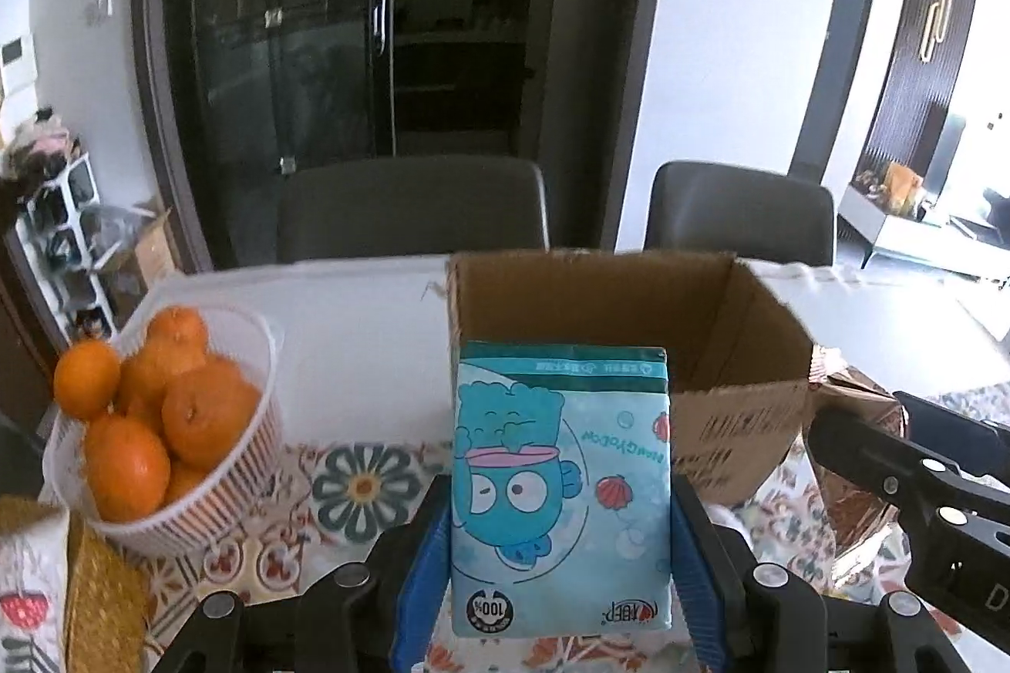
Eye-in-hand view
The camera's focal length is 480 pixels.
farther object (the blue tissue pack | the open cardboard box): the open cardboard box
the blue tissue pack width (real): 5.0 centimeters
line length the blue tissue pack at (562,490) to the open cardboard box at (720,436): 20.1 centimeters
